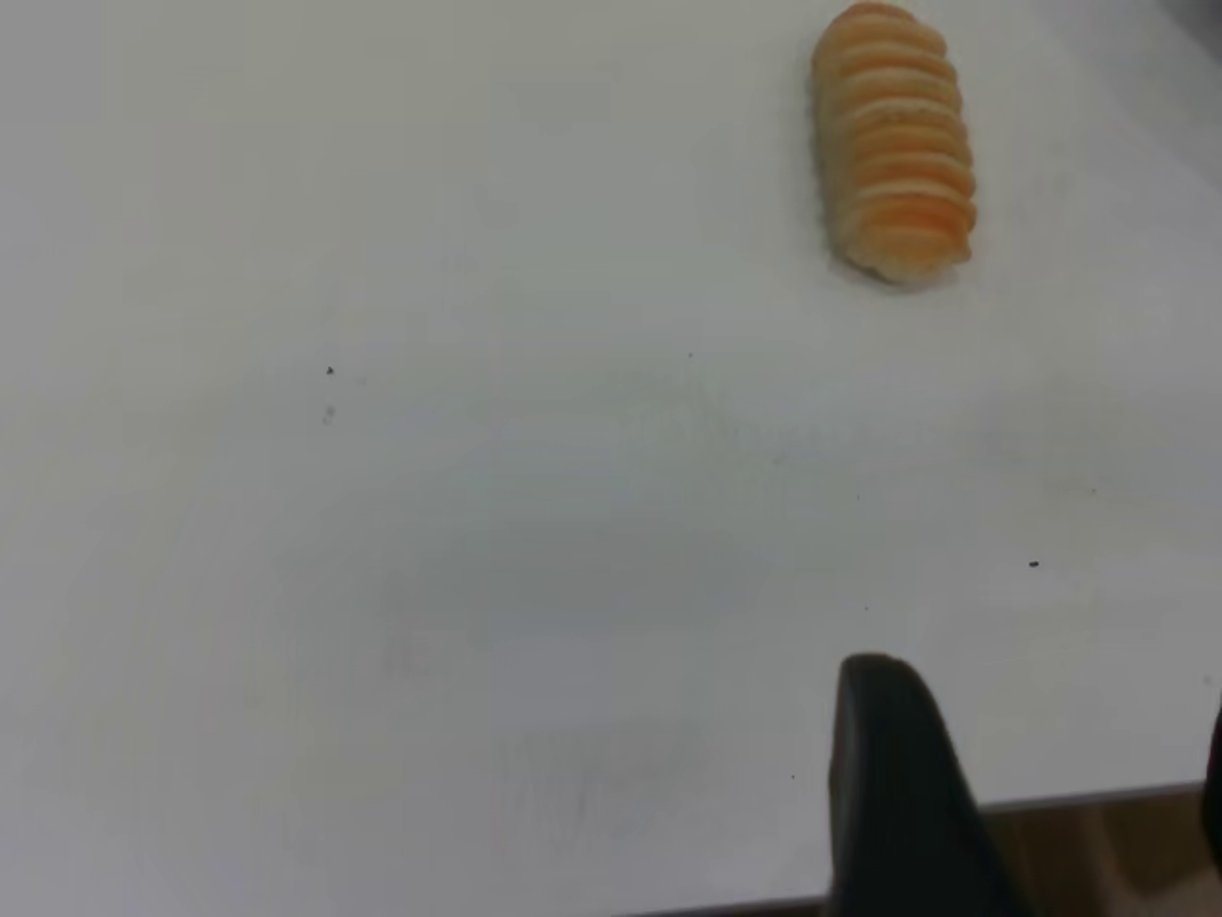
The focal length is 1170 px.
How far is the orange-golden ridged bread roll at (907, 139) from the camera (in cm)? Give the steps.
Real size: about 6.3 cm
Edges: (819, 149), (965, 134)
Size in pixels = sqrt((965 - 819)^2 + (149 - 134)^2) = 147 px
Depth = focal length * real size / size in pixels = 1170 * 6.3 / 147 = 50.1 cm
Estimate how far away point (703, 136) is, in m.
0.560
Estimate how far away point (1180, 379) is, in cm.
50.1
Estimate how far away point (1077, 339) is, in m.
0.510
